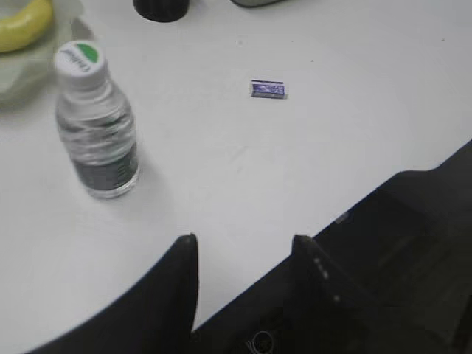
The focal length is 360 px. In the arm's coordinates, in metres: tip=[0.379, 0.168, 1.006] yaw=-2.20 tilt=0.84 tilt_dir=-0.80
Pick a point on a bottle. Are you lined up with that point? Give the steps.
Bottle: at (94, 114)
Where the gripper would land, going straight down: (192, 316)
Error right in the picture: about -0.085 m
Error up in the picture: about 0.122 m
Picture right, in the arm's axes = (cos(yaw), sin(yaw)) = (cos(-2.20), sin(-2.20)) = (-0.589, -0.808)
Picture up, in the arm's axes = (-sin(yaw), cos(yaw)) = (0.808, -0.589)
Move = error right * picture right + error up * picture up = -0.085 * (-0.589, -0.808) + 0.122 * (0.808, -0.589) = (0.149, -0.003) m
Target = tip + move = (0.379, 0.168) + (0.149, -0.003) = (0.528, 0.165) m
Length of the move = sqrt(0.149^2 + (-0.003)^2) = 0.149 m
Lined up (within 0.02 m)? 0.149 >= 0.02, so no
